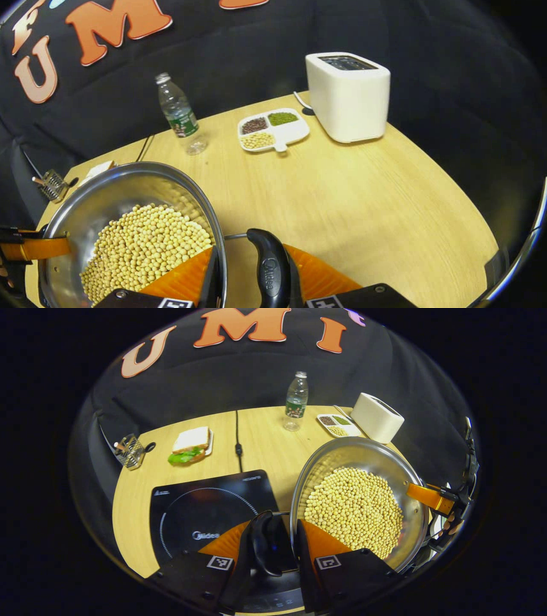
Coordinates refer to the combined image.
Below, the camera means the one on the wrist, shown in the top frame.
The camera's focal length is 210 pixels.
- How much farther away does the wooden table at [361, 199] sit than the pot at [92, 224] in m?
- 0.109 m
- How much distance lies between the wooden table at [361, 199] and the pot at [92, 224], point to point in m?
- 0.396 m
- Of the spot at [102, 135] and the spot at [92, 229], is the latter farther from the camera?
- no
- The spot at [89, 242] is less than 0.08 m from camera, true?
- no
